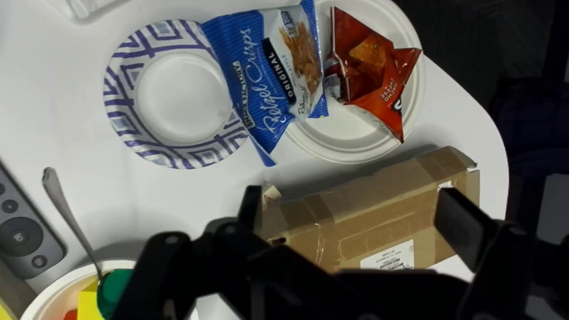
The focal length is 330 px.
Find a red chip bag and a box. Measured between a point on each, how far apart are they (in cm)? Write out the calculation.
Red chip bag: at (374, 75), depth ~ 36.2 cm
Box: at (382, 209), depth ~ 36.1 cm
Offset across the image ~ 14.8 cm
Depth offset = 36.2 - 36.1 = 0.1 cm
Distance = sqrt(offset across the image**2 + depth offset**2) = sqrt(14.8**2 + 0.1**2) = 14.8 cm
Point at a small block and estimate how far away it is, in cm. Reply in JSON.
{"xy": [270, 195], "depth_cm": 37.1}
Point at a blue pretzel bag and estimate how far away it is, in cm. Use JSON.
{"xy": [266, 70], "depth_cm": 31.0}
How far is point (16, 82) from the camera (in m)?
0.315
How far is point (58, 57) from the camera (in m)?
0.324
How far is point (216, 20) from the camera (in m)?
0.252
